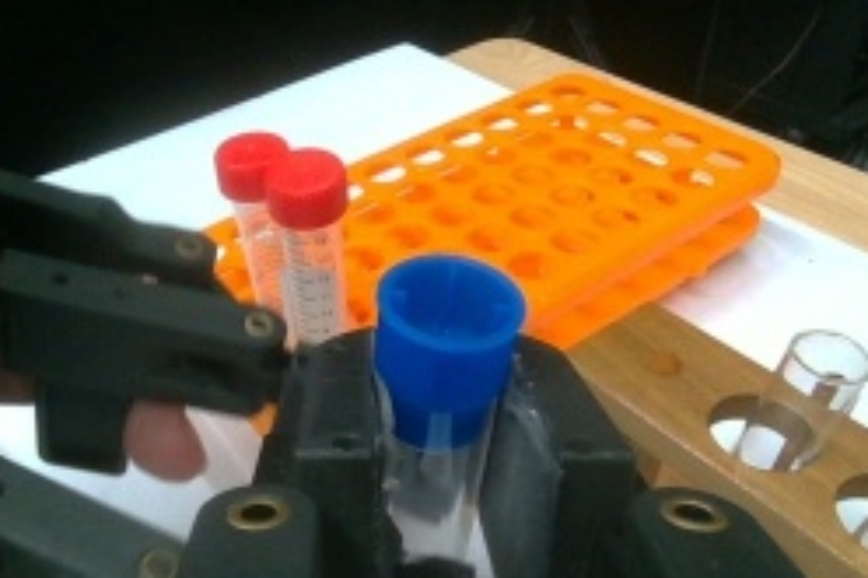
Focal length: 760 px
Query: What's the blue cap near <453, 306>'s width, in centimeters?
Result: 1.3 cm
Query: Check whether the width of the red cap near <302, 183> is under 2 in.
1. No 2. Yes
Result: 2. Yes
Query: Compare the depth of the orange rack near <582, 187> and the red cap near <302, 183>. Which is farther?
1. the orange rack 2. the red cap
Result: 1. the orange rack
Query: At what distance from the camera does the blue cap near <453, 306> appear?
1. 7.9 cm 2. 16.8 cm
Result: 1. 7.9 cm
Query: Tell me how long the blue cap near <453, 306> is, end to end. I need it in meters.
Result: 0.019 m
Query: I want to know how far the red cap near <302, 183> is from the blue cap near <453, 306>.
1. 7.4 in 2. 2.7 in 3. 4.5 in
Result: 3. 4.5 in
